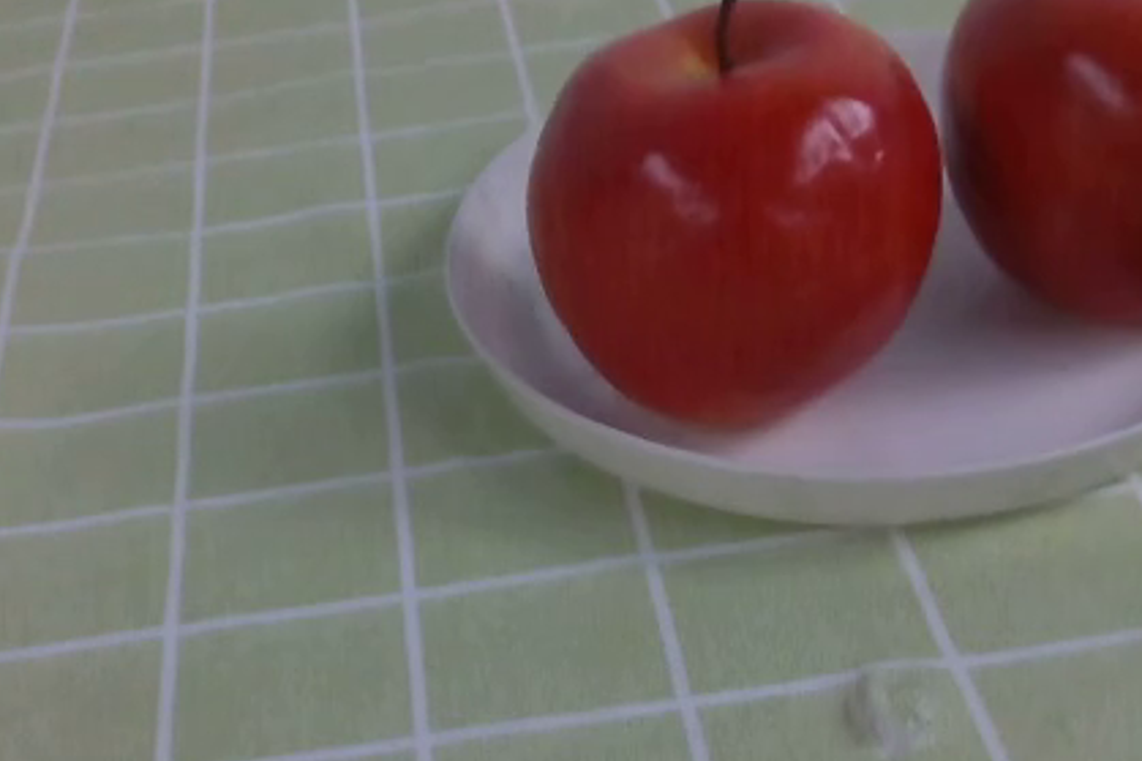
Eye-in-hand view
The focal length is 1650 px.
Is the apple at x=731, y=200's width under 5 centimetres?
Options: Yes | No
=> No
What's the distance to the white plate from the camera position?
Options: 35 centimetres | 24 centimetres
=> 35 centimetres
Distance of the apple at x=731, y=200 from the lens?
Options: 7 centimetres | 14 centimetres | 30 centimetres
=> 30 centimetres
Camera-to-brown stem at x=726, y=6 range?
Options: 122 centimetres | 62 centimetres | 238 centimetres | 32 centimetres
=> 32 centimetres
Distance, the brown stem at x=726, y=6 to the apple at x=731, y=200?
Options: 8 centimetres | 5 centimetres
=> 5 centimetres
